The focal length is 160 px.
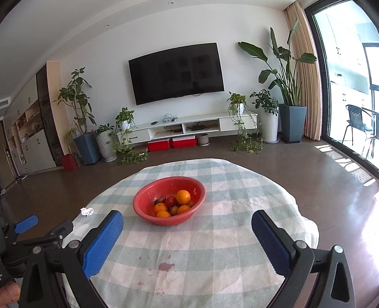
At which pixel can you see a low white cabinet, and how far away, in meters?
[191,127], 2.330 meters

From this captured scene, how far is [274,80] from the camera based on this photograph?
178.8cm

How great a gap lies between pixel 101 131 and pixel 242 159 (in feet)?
6.81

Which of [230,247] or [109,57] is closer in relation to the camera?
[230,247]

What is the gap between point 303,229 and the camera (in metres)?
0.26

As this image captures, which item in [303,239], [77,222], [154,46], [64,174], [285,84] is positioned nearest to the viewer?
[303,239]

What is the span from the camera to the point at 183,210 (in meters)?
0.37

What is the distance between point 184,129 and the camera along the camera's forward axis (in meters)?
2.19

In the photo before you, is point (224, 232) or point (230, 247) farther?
point (224, 232)

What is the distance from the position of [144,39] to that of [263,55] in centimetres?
180.3

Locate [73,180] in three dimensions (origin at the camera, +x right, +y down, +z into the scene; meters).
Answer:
(-1.820, 0.374, 1.927)

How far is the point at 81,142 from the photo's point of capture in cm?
219.6

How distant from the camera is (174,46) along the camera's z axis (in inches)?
77.07

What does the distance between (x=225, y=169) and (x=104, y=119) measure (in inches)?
99.68

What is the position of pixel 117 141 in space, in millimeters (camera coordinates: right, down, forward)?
(-1123, -216, 2248)

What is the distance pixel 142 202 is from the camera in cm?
40.9

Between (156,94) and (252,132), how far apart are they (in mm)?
1531

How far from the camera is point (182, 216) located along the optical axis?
317 mm

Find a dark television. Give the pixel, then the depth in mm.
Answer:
[176,72], 2085 mm
